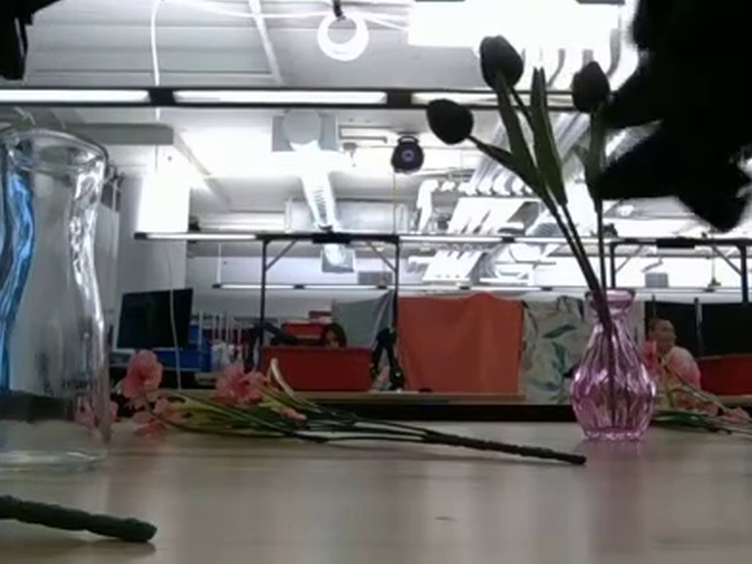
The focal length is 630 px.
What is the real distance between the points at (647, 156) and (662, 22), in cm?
8.1
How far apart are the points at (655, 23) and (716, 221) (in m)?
0.114
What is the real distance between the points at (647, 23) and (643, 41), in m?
0.011
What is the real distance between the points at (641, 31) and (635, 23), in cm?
0.5
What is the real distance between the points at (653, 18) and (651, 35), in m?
0.010
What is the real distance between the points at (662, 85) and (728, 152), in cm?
7.8
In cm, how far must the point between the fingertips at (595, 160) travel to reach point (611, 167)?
2.5
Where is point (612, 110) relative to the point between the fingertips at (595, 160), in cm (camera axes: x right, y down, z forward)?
0.0, -1.6, -2.0
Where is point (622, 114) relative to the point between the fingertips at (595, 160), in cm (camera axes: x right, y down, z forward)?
0.3, -1.3, -2.3
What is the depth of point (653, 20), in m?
0.333
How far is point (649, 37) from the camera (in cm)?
34.2
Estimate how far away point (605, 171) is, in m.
0.306
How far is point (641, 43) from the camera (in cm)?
34.5
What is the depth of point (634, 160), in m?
0.308
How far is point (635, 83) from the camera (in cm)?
26.5
